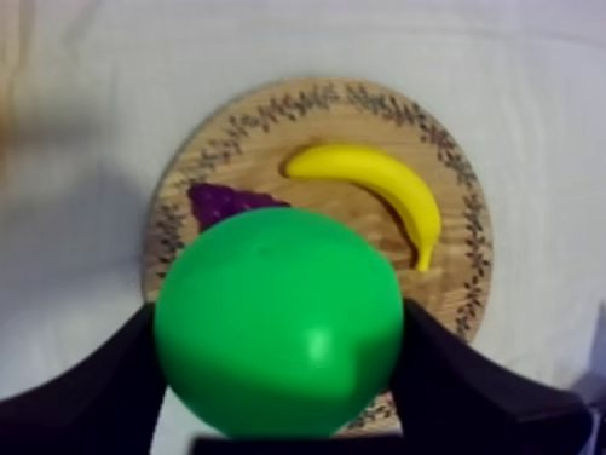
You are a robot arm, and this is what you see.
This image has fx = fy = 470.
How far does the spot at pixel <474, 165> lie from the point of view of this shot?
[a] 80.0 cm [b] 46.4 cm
[b]
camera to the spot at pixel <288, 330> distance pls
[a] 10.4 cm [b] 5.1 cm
[a]
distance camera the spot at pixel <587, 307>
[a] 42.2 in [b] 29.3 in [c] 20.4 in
[c]
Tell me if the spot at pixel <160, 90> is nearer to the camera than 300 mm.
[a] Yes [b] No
[b]
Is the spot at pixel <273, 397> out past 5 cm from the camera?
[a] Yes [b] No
[a]
